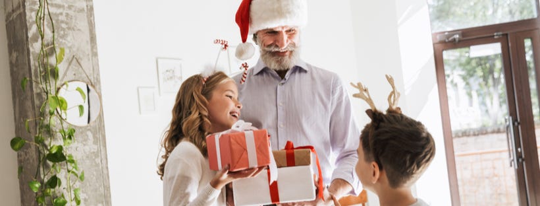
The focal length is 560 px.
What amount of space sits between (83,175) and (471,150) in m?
3.89

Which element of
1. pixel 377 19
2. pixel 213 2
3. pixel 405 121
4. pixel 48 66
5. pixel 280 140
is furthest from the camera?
pixel 377 19

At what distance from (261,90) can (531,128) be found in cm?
377

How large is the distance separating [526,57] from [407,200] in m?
3.90

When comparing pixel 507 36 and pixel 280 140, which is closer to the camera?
pixel 280 140

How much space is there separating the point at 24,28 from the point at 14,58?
228mm

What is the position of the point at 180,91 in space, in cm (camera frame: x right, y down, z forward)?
(-33, -4, 206)

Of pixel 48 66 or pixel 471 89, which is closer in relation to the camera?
pixel 48 66

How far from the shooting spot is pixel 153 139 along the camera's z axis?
3.56 m

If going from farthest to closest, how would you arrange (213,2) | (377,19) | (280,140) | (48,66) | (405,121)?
(377,19) → (213,2) → (48,66) → (280,140) → (405,121)

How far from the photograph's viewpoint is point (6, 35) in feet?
9.41

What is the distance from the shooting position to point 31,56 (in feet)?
8.59

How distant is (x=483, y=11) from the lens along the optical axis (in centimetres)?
530

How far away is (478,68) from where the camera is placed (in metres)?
5.31

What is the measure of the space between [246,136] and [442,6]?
4.22 metres

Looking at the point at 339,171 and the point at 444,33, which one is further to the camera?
the point at 444,33

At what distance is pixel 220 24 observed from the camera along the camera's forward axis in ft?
13.3

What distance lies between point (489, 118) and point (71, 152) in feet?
13.1

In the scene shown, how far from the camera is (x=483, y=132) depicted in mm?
5316

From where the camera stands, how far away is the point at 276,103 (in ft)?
7.45

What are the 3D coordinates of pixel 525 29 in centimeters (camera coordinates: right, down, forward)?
(238, -68, 517)

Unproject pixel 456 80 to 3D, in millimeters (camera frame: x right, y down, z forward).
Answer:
(1805, -220, 5379)

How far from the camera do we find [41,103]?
8.71 feet
